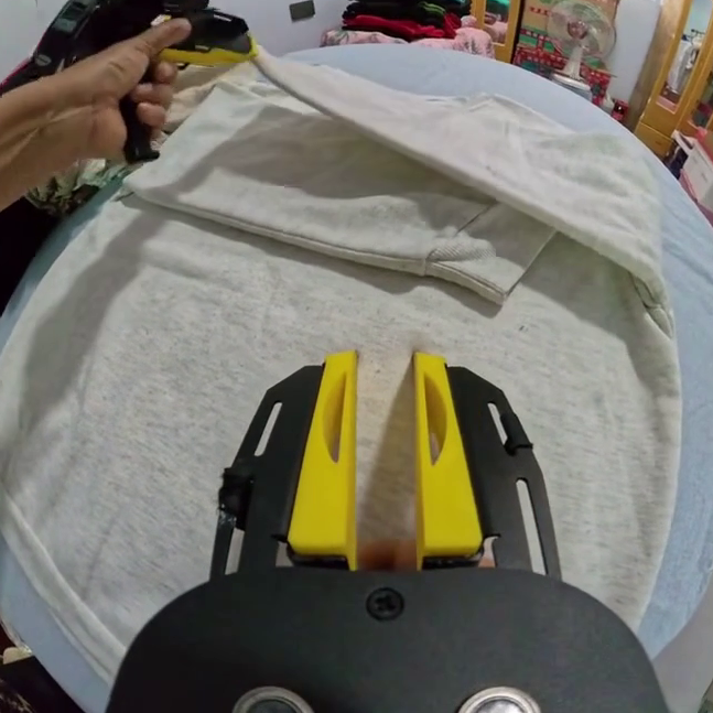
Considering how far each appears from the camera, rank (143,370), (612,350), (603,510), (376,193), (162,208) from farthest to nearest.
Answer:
(162,208) > (376,193) > (143,370) > (612,350) > (603,510)

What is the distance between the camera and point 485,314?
0.21 m

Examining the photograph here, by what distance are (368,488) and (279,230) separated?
22.4 cm

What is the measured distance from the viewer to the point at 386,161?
0.961 ft

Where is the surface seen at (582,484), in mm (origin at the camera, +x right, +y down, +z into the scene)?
(146, 84, 155)

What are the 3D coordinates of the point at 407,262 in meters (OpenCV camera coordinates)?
(0.038, -0.072, 0.226)

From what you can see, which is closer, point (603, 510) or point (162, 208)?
point (603, 510)

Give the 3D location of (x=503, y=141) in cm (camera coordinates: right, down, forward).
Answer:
(18.1, -28.2, 31.3)

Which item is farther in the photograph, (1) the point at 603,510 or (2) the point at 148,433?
(2) the point at 148,433

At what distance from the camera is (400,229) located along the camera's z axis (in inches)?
9.67

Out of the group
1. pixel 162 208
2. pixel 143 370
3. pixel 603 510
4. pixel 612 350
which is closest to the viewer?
pixel 603 510

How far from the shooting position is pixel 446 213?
24.4cm

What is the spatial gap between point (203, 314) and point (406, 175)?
0.23 m

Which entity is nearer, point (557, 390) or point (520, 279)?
point (557, 390)

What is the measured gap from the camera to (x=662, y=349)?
0.17m

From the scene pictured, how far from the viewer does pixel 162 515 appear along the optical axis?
17.7cm

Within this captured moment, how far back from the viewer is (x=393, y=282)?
23.5cm

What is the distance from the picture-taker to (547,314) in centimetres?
20.9

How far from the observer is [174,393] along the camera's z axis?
21.6 cm

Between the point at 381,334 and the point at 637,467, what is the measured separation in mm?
214

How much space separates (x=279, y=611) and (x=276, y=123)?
521mm

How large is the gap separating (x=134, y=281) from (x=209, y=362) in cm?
16.2

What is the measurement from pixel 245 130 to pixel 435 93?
339 mm
